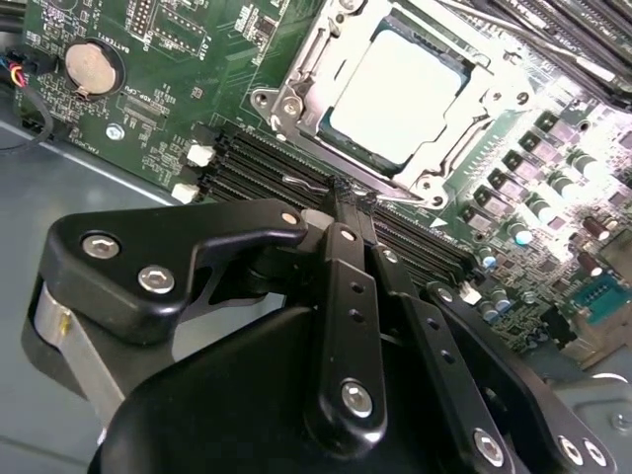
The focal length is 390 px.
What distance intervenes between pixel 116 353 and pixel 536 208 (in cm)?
18.2

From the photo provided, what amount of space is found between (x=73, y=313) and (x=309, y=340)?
44 millimetres

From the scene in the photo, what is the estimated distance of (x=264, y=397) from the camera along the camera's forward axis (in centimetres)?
6.4

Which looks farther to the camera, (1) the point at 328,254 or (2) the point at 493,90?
(2) the point at 493,90

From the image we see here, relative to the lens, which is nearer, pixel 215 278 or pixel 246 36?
pixel 215 278

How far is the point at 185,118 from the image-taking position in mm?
172

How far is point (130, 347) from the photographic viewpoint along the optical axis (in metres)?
0.07

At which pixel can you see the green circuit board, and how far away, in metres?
[179, 58], 0.160 metres

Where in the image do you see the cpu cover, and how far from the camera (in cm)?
(464,98), 15.7 cm

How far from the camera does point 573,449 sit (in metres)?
0.08

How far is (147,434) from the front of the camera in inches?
2.02

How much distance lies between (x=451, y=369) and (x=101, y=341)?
6.7 cm

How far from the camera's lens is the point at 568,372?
0.21 metres

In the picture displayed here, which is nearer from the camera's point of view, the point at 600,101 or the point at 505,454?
the point at 505,454

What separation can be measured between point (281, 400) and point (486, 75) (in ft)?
0.47

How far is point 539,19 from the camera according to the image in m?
0.14

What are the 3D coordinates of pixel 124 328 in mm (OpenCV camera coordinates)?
(-33, 16, 69)

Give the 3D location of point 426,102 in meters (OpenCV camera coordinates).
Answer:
(0.045, -0.053, 0.157)

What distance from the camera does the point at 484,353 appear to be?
9.8 centimetres
